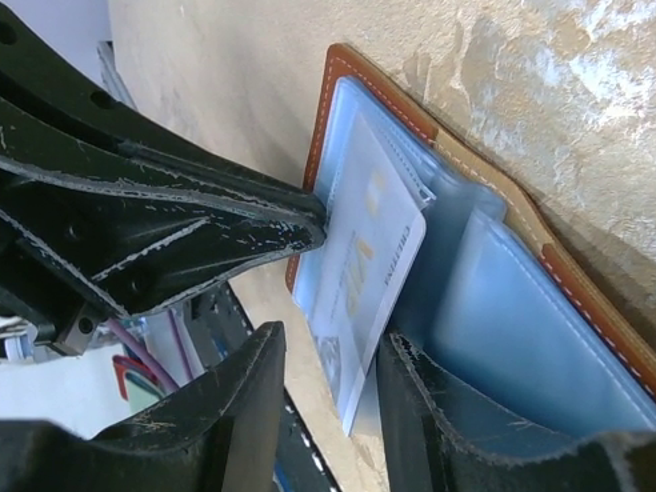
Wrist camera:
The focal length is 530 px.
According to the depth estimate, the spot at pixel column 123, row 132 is 0.166 meters from the camera.
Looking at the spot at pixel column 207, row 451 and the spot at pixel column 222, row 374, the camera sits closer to the spot at pixel column 207, row 451.
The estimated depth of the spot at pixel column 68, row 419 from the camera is 2.623 meters.
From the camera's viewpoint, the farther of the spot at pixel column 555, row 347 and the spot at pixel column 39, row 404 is the spot at pixel column 39, row 404.
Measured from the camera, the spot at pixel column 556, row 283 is 0.098 meters away.
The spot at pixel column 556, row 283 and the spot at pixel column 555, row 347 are 0.012 meters apart.
